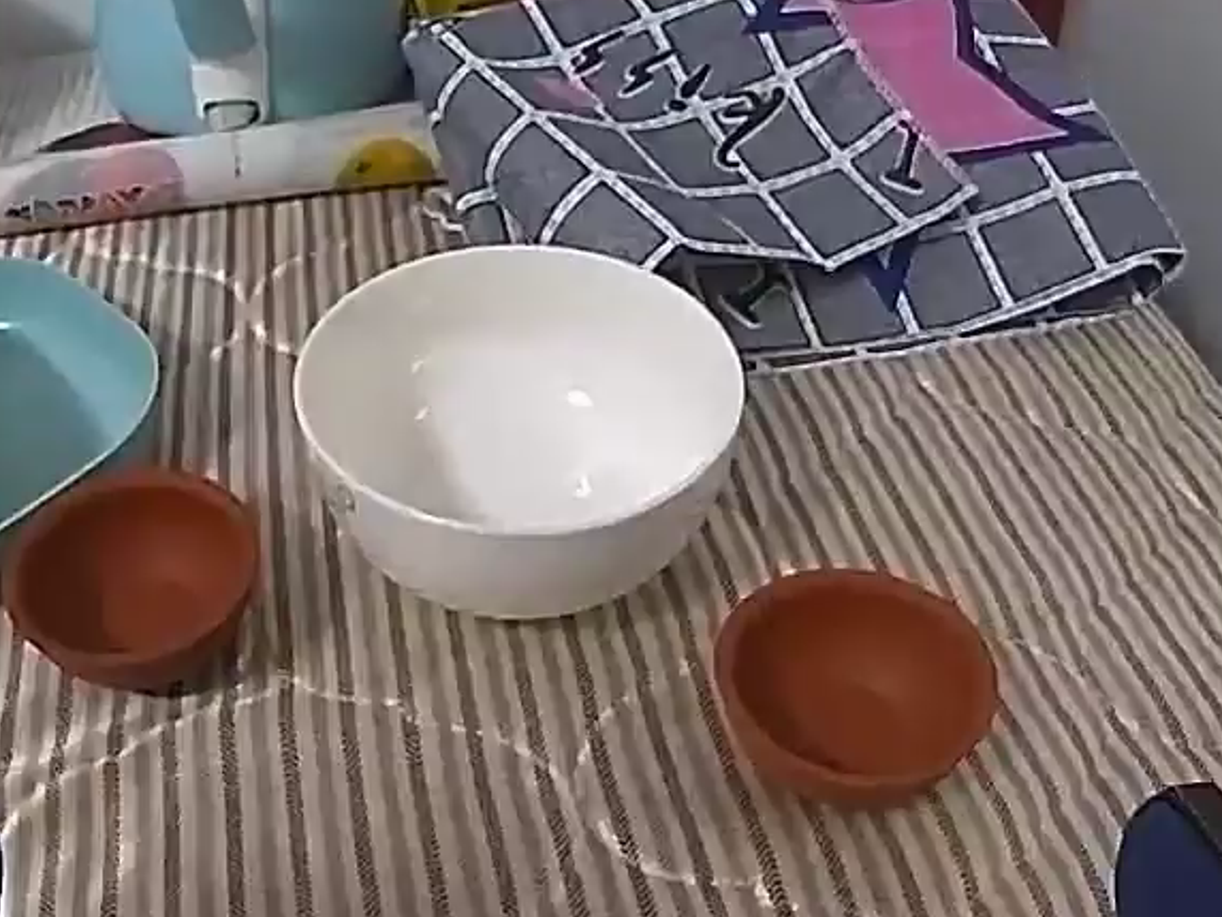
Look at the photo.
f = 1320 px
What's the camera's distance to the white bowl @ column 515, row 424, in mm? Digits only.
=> 397
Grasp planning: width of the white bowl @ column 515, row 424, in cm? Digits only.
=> 11.7
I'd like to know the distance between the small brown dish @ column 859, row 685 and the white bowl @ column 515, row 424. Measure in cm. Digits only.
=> 13.0
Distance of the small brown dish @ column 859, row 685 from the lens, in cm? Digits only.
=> 33.9
